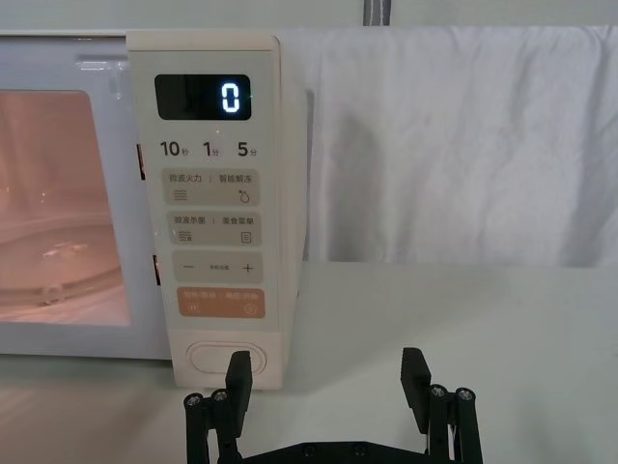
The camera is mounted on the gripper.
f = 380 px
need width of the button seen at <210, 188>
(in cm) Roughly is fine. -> About 2 cm.
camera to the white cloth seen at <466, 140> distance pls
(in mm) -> About 540 mm.
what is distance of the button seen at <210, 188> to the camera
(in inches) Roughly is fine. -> About 9 in.
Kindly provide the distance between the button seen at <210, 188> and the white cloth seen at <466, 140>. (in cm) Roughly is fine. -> About 44 cm.
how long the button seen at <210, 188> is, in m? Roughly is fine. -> About 0.06 m.
